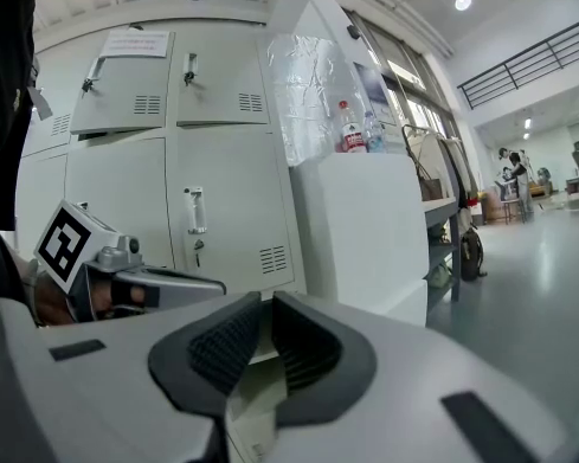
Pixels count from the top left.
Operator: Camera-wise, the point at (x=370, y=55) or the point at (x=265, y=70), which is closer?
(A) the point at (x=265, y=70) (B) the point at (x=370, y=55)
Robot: A
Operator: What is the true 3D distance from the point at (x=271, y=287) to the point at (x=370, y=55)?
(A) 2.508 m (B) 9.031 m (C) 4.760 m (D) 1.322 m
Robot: A
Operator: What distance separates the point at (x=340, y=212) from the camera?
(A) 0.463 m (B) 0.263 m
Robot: A
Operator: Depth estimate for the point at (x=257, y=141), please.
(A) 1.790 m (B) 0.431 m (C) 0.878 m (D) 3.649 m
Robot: B
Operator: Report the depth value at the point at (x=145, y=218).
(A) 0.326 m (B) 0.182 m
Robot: A
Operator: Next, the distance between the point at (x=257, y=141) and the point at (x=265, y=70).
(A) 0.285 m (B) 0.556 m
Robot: A
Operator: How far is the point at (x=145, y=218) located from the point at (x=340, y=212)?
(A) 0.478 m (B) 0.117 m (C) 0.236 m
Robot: A
